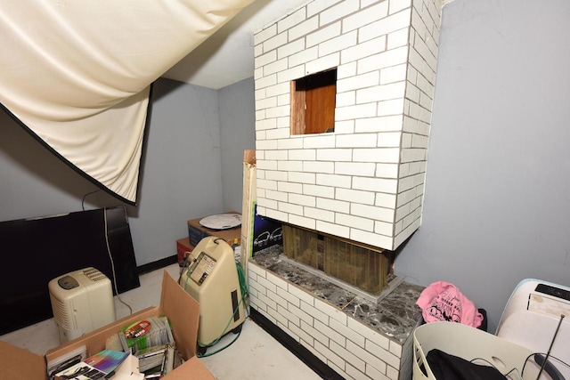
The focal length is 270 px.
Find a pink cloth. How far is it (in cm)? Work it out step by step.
Position in the image: (448, 305)
Edges: (419, 295), (482, 319)
Size in the image = √((482 - 419)² + (319 - 295)²) = 67 px
Physical size ≈ 33.0 cm
Depth = focal length × physical size / size in the image = 270 × 33.0 / 67 = 133.0 cm
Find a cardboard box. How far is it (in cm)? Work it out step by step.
Position in the image: (205, 232)
Edges: (188, 230), (240, 234)
Size in the image = √((240 - 188)² + (234 - 230)²) = 52 px
Physical size ≈ 44.4 cm
Depth = focal length × physical size / size in the image = 270 × 44.4 / 52 = 230.5 cm
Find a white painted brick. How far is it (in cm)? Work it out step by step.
Position in the image: (385, 25)
Edges: (359, 36), (410, 15)
Size in the image = √((410 - 359)² + (36 - 15)²) = 55 px
Physical size ≈ 23.3 cm
Depth = focal length × physical size / size in the image = 270 × 23.3 / 55 = 114.4 cm
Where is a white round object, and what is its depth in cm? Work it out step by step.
Position in the image: (222, 221)
Edges: (199, 222), (240, 220)
Size in the image = √((240 - 199)² + (222 - 220)²) = 41 px
Physical size ≈ 36.5 cm
Depth = focal length × physical size / size in the image = 270 × 36.5 / 41 = 240.4 cm
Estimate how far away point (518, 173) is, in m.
1.25
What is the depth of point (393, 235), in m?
1.24
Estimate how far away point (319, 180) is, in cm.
143.8
